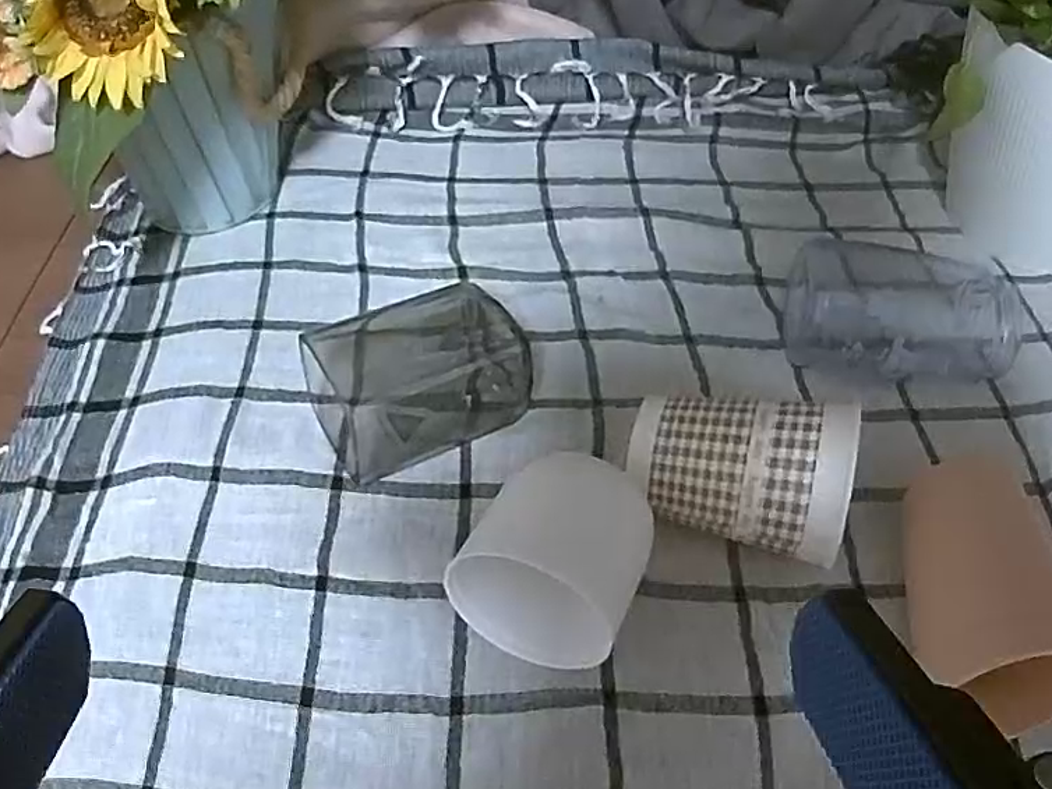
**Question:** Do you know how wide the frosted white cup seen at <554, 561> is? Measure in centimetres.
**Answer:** 6.1

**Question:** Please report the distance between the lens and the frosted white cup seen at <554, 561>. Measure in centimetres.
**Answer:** 28.5

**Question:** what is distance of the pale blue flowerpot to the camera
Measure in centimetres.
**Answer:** 50.4

